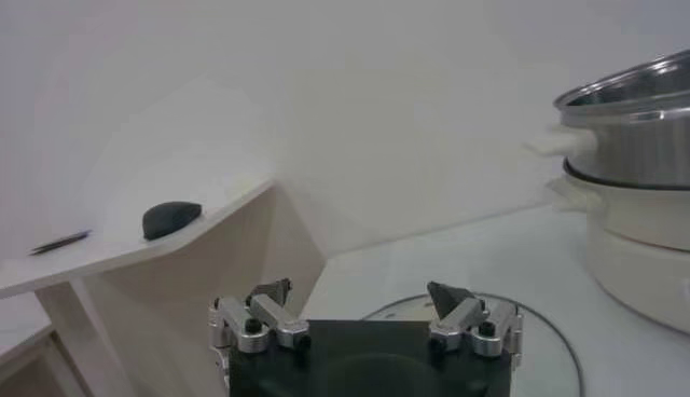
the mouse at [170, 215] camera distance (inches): 19
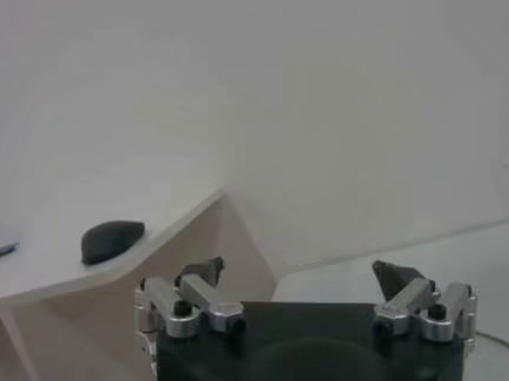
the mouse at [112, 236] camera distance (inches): 19
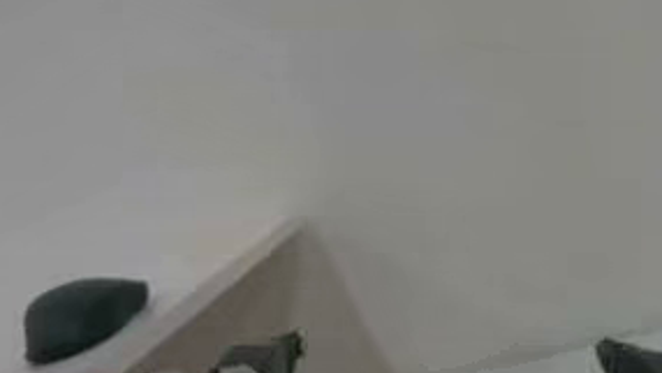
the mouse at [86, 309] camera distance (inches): 20
